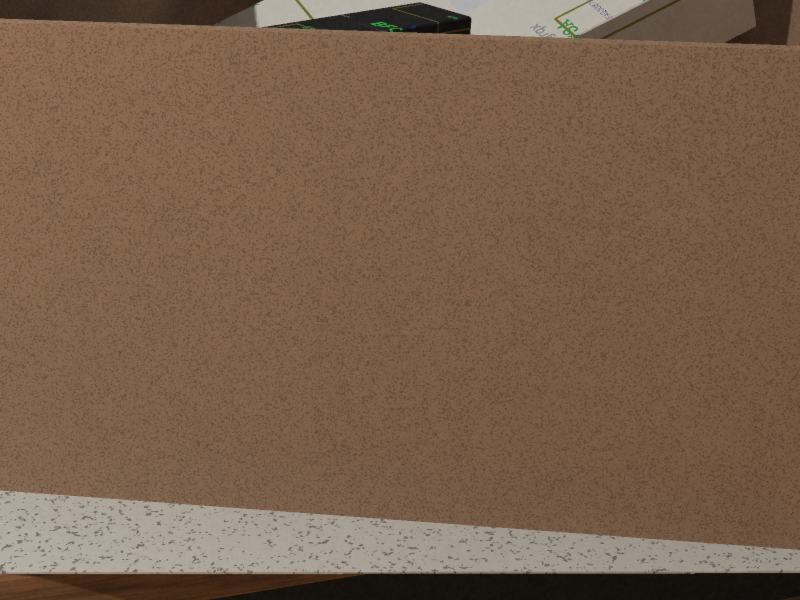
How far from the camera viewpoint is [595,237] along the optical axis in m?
0.575

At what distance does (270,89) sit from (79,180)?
93mm

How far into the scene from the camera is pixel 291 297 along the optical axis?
0.603 m

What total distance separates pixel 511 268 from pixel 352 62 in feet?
0.349

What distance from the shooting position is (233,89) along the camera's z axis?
570 mm

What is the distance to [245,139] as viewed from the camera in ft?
1.895

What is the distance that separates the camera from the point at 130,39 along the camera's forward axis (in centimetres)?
56.7

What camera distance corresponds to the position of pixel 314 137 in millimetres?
573

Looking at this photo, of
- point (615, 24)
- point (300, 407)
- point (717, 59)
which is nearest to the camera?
point (717, 59)

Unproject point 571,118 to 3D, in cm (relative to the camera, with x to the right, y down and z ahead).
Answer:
(6.7, -7.1, 55.7)

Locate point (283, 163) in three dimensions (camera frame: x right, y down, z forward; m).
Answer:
(-0.048, -0.056, 0.580)

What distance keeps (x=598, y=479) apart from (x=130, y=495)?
21.4cm

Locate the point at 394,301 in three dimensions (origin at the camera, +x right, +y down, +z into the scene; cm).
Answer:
(-0.2, 0.1, 59.8)

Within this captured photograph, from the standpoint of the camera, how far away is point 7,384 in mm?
639

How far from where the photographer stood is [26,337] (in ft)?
2.060

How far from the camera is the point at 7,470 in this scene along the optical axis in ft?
2.156

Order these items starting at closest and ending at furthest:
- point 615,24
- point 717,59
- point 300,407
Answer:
point 717,59, point 300,407, point 615,24

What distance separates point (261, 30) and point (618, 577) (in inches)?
48.09

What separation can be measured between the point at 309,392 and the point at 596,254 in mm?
140

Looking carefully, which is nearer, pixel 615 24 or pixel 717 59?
pixel 717 59

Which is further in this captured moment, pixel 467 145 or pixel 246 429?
pixel 246 429

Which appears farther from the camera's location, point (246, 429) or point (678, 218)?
point (246, 429)

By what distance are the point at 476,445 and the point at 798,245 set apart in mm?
161
